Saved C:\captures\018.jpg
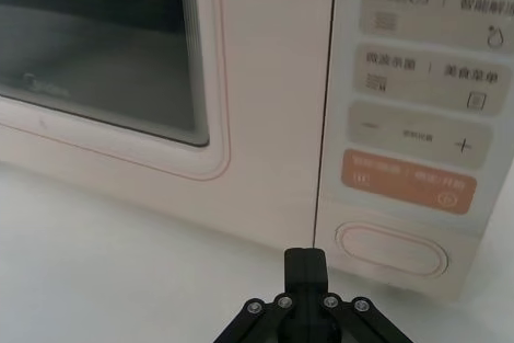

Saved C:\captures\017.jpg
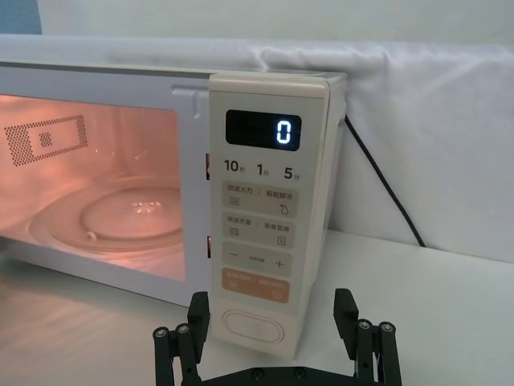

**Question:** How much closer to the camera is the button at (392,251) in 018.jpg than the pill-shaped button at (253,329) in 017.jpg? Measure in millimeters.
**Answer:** 62 millimeters

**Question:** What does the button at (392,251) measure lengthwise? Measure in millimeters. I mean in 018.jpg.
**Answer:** ~57 millimeters

